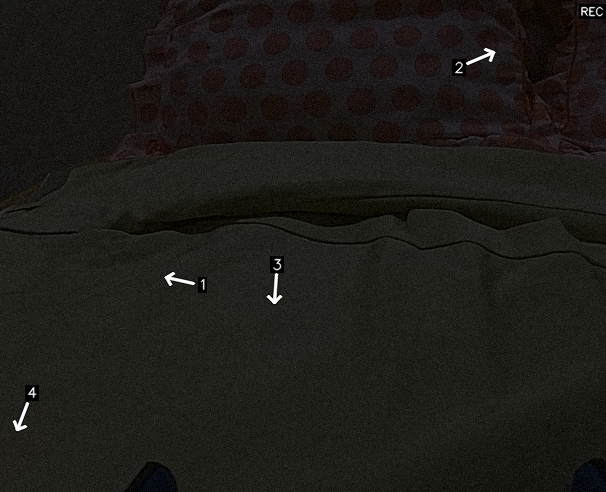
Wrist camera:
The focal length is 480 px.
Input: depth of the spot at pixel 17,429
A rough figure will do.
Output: 13 centimetres
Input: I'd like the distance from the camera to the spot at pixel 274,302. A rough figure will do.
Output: 19 centimetres
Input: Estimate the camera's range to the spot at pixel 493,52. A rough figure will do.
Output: 46 centimetres
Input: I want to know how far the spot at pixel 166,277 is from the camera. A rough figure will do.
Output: 22 centimetres
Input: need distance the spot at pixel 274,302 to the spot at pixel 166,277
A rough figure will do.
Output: 6 centimetres
